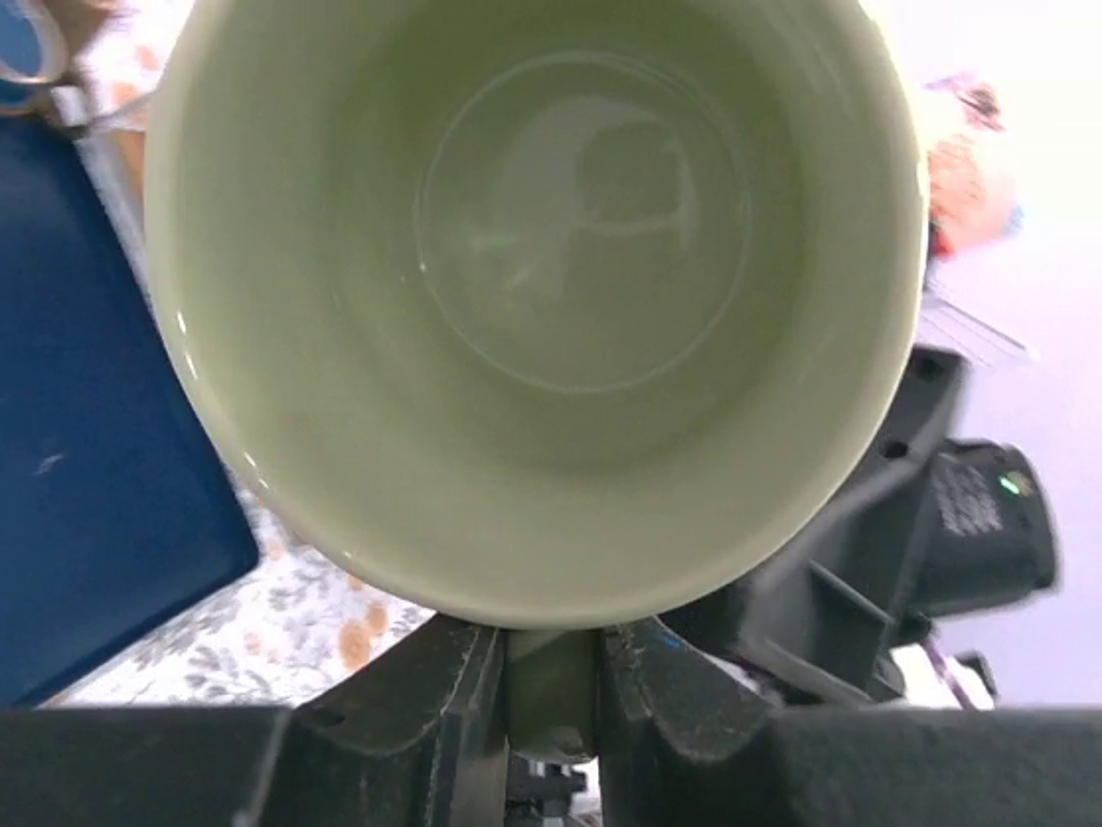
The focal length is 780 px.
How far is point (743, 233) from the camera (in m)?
0.138
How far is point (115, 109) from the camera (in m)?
0.499
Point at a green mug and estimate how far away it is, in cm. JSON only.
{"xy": [538, 287], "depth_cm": 16.3}
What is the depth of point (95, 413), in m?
0.423
